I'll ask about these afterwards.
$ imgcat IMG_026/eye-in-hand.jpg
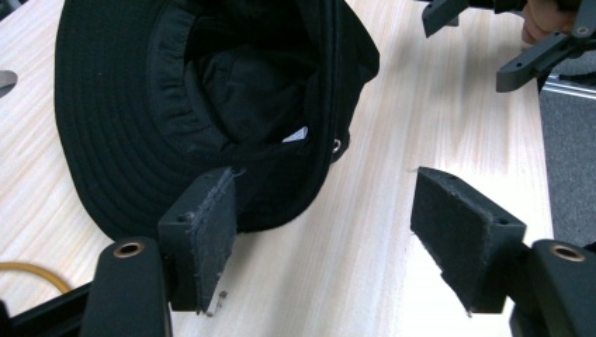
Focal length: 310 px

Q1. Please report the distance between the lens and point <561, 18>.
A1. 21.2cm

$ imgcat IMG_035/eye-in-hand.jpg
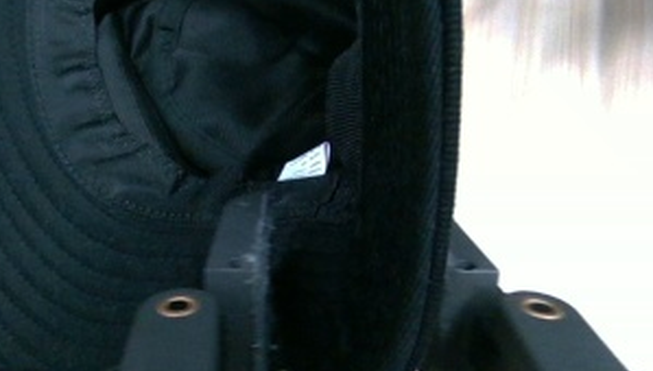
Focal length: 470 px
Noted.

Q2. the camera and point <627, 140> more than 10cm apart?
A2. yes

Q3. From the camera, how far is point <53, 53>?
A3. 20.1cm

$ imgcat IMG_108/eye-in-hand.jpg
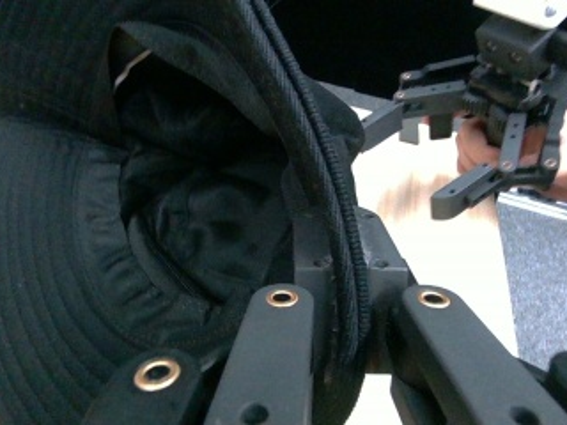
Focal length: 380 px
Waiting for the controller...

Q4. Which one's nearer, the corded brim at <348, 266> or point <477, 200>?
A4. the corded brim at <348, 266>

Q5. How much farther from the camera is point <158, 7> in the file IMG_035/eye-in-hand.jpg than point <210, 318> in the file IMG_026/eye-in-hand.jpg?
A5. 5.9cm

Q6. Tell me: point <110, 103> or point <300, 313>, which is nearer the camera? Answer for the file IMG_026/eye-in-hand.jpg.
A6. point <300, 313>

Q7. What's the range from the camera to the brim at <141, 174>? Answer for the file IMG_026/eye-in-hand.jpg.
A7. 21.4cm

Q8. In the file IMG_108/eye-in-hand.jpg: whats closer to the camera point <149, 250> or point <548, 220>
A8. point <149, 250>

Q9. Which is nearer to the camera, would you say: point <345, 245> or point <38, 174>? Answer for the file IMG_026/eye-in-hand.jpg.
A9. point <345, 245>

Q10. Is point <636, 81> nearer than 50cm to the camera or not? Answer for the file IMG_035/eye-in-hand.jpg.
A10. yes

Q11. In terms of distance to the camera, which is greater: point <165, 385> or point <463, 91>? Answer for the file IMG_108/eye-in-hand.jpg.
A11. point <463, 91>

